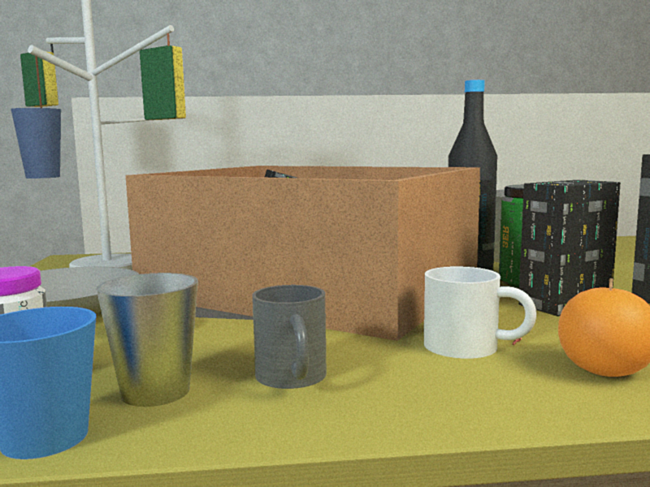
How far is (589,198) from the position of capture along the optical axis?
0.695 metres

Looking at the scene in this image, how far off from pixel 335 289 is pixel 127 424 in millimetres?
275

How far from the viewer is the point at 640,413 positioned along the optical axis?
45.2cm

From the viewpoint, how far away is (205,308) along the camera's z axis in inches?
29.70

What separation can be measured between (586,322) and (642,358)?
0.172ft

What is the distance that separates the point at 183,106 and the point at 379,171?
1.043 feet

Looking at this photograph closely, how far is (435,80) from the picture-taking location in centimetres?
337.6

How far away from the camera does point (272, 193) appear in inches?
26.49

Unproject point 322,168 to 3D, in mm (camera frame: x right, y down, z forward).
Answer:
(-5, -125, 967)

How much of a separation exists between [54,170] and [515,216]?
712 millimetres

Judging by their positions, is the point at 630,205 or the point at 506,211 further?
the point at 630,205

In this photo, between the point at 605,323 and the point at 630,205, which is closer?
the point at 605,323

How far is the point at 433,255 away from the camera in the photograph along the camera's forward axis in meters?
0.700

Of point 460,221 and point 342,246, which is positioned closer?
point 342,246

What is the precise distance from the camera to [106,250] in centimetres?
100.7

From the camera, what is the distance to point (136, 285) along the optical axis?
51.9cm

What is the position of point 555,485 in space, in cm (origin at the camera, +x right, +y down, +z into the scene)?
(61.8, 65.1, 156.2)
